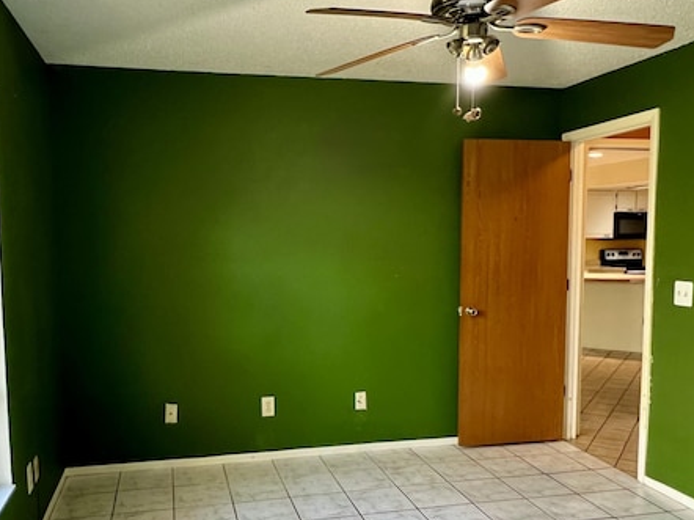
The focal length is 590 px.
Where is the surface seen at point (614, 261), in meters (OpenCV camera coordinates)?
(3.47, 0.03, 7.89)

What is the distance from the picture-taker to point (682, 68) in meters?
3.25

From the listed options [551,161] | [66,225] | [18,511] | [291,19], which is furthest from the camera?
[551,161]

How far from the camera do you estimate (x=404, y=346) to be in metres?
3.93

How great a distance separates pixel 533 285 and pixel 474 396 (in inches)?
33.2

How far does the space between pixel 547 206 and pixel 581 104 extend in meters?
0.70

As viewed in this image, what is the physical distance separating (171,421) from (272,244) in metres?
1.26

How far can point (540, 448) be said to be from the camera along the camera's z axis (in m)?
3.98

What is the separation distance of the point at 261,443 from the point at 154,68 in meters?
2.37

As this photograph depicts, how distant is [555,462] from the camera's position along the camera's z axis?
12.3 ft

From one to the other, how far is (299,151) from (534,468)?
2.44m

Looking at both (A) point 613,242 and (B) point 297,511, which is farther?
(A) point 613,242

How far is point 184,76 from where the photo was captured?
351 cm

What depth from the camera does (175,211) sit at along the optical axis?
11.5 ft

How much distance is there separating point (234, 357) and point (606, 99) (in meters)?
2.81

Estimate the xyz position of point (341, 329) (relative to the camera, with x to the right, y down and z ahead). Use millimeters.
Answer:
(-39, 451, 3807)

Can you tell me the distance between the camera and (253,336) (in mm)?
3644

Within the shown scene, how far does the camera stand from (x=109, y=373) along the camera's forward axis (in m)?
3.43

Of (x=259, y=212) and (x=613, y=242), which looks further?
(x=613, y=242)

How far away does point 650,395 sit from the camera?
3416mm

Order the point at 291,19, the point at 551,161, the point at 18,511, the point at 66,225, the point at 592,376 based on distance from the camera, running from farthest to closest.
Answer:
the point at 592,376 → the point at 551,161 → the point at 66,225 → the point at 291,19 → the point at 18,511

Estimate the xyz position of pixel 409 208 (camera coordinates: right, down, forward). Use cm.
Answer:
(40, -34, 393)
